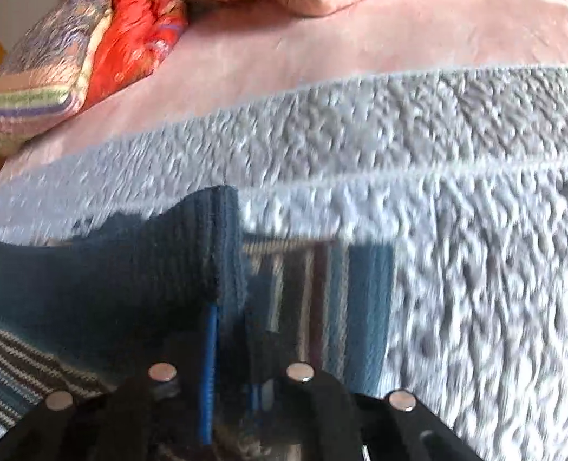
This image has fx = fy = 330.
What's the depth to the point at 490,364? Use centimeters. 18.3
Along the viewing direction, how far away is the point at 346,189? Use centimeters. 29.8
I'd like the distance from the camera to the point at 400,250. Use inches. 9.9
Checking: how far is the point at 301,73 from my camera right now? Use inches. 16.6
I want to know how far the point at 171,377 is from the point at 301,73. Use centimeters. 43.2
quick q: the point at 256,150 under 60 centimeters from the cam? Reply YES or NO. YES
